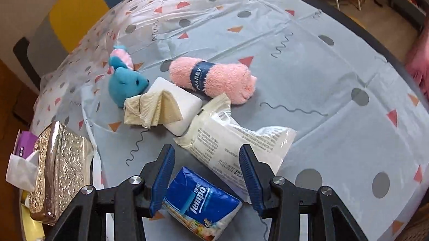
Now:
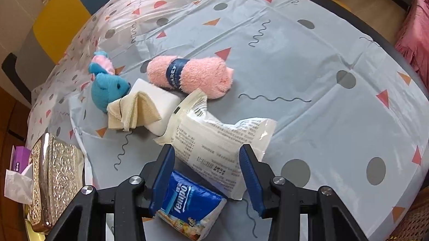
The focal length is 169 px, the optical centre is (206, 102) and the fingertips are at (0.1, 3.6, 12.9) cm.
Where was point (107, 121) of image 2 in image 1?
[122, 116]
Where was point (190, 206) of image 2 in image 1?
[207, 207]
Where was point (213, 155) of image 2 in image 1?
[235, 159]
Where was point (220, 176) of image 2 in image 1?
[240, 180]
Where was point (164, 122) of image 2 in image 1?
[185, 122]
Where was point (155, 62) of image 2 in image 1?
[179, 62]
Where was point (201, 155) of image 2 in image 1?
[222, 158]
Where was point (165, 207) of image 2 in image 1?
[180, 207]
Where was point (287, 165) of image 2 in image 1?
[302, 173]
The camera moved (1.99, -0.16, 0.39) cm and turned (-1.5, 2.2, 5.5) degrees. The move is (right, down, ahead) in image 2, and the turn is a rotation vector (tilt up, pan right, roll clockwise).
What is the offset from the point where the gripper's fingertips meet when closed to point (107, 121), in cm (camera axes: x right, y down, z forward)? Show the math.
Same point in image 1: (122, 116)
Lens distortion: too large to triangulate
Depth by eye ≈ 27.9 cm
Right of the camera ≈ -18.9 cm
Down from the camera ≈ 3.5 cm
Offset = (right, down, depth) - fingertips = (-18.9, 3.5, 27.9) - (0.1, 3.6, 12.9) = (-19.0, -0.1, 15.0) cm
Between the fingers? no
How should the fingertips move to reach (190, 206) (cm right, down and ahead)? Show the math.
Same point in image 1: (207, 207)
Lens distortion: too large to triangulate
Depth by eye ≈ 13.4 cm
Right of the camera ≈ -1.5 cm
Down from the camera ≈ 9.5 cm
Offset = (right, down, depth) - fingertips = (-1.5, 9.5, 13.4) - (0.1, 3.6, 12.9) = (-1.6, 5.9, 0.5) cm
Between the fingers? no
